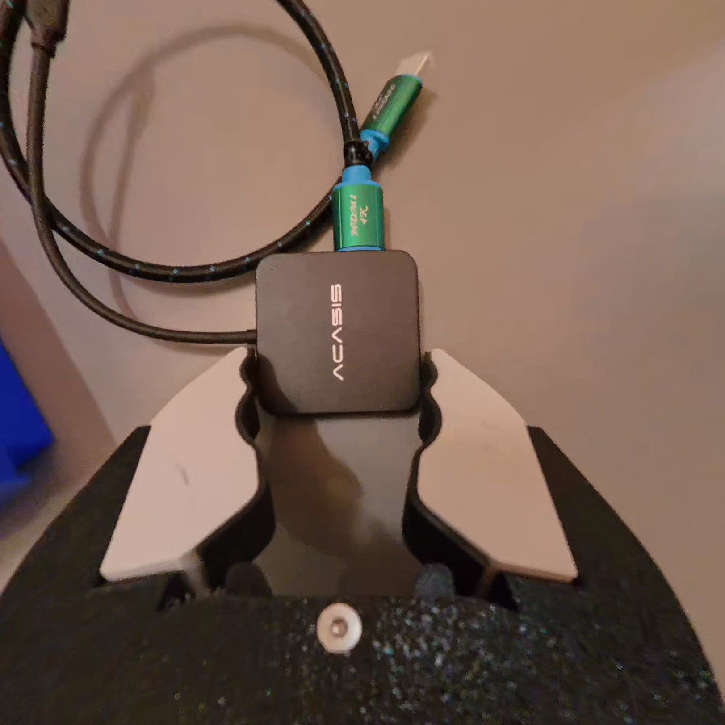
Measure how far the small plug at pixel (x=50, y=3) and the black square switch at pixel (x=337, y=331) are from each other. No need to be exact.
Answer: Roughly 15 cm in a straight line.
Estimate how far the green HDMI plug at pixel (x=357, y=219) lies from the thin black lead at pixel (x=66, y=273) in the physical scene. No need to be exact.
Answer: That's roughly 11 cm.
When you look at this photo, can you tell me which of the two, the thin black lead at pixel (x=66, y=273) or the spot at pixel (x=83, y=682), is positioned farther away from the camera that took it?
Answer: The more distant is the thin black lead at pixel (x=66, y=273).
